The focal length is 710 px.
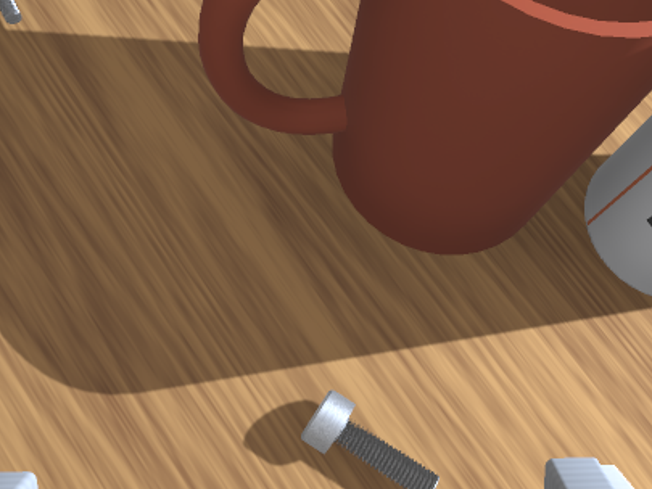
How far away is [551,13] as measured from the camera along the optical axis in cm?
11.5

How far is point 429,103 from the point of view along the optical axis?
0.489ft

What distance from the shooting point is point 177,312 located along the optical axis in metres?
0.200

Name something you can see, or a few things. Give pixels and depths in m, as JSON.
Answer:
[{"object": "mug", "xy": [478, 55], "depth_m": 0.128}, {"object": "bolt", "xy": [366, 446], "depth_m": 0.181}]

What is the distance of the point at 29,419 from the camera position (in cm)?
18.6

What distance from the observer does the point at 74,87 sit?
0.222 metres

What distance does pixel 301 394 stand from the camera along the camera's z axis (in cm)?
19.5

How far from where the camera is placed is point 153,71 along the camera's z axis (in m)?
0.226

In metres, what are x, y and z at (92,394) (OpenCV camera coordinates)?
(-0.061, 0.040, 0.190)

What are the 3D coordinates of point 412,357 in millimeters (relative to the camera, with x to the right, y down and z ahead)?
(25, 33, 201)

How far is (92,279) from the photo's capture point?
201 mm
